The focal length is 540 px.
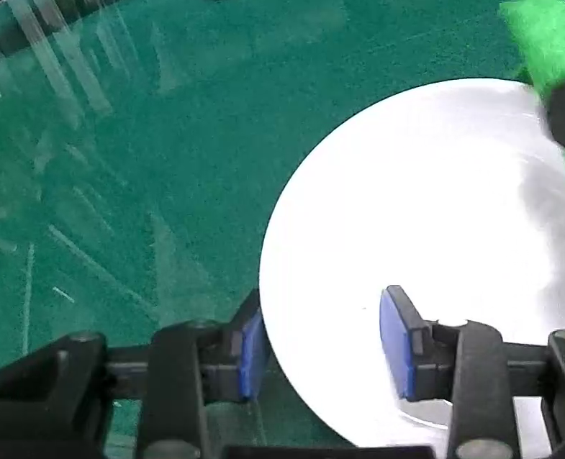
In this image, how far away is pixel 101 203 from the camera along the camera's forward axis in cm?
26.0

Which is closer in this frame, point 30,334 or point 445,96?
point 445,96

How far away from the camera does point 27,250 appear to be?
26.2 cm

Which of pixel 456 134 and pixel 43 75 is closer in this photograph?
pixel 456 134

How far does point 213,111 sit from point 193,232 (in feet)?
0.231

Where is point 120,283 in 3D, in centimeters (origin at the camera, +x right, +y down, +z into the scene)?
(-7.2, 2.5, 23.1)

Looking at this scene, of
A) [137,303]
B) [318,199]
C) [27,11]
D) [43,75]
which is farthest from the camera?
[27,11]

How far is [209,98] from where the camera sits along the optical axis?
27.1 cm

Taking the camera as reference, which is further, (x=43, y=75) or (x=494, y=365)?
(x=43, y=75)

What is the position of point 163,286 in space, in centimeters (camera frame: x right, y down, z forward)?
(-5.1, 2.5, 22.4)

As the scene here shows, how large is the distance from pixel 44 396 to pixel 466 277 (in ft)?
0.395

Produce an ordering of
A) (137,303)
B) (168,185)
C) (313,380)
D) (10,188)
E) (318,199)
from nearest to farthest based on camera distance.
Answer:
(313,380)
(318,199)
(137,303)
(168,185)
(10,188)

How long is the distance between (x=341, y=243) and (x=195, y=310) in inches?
3.30

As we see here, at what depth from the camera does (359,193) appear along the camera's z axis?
156mm

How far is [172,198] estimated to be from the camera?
0.246m

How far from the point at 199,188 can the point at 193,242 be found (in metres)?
0.028

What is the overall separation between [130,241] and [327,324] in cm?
13.0

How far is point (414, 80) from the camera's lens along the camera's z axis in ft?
0.766

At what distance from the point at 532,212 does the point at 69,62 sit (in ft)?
1.034

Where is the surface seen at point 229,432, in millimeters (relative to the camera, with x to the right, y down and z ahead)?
(-20, 73, 183)

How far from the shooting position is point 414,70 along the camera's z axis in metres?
0.237

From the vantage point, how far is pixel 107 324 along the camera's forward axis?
223 mm

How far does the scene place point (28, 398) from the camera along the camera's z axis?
79 mm
